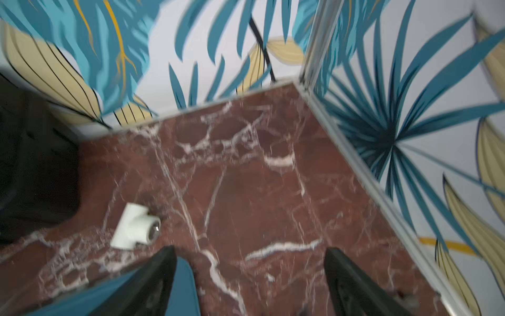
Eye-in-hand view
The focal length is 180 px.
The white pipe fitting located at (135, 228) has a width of 6.1cm.
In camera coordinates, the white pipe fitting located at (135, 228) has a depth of 27.4cm.
